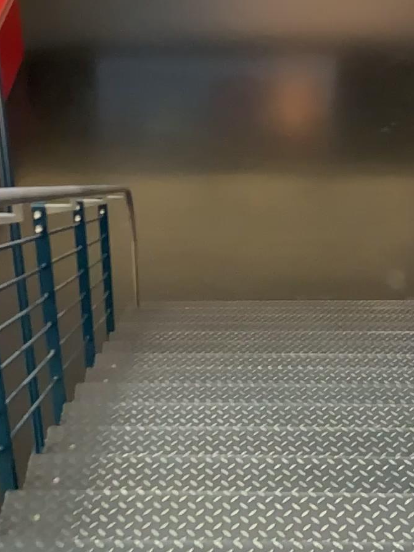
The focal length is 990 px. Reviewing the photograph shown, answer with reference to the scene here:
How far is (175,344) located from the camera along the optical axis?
4.63 meters

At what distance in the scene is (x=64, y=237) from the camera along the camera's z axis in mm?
3888

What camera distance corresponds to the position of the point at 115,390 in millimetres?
3798

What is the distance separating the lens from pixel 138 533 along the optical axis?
2428 mm

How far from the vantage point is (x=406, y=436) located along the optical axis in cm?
321

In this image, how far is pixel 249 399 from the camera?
364 cm

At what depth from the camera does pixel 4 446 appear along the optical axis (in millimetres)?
2762
